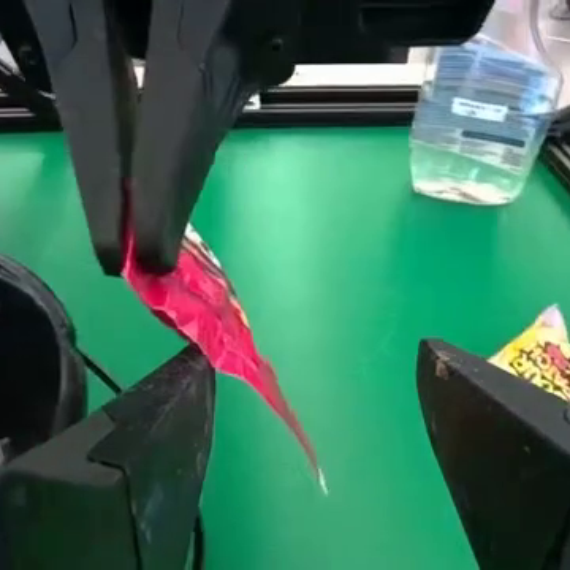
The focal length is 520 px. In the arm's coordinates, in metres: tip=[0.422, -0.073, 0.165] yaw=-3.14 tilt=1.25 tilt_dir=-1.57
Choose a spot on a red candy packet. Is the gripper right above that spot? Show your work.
Red candy packet: at (208, 322)
Spot straight below the gripper: below the picture
Gap right in the picture ≈ -0.022 m
Gap up in the picture ≈ 0.003 m
Picture right, in the arm's axes = (cos(yaw), sin(yaw)) = (cos(-3.14), sin(-3.14)) = (-1.000, -0.002)
Picture up, in the arm's axes = (-sin(yaw), cos(yaw)) = (0.002, -1.000)
Move = gap right · picture right + gap up · picture up = -0.022 · (-1.000, -0.002) + 0.003 · (0.002, -1.000) = (0.022, -0.003) m
Target = tip + move = (0.422, -0.073) + (0.022, -0.003) = (0.444, -0.076) m
Distance to move = √(0.022² + (-0.003)²) = 0.022 m
Lined up (within 0.02 m)? 0.022 ≥ 0.02, so no
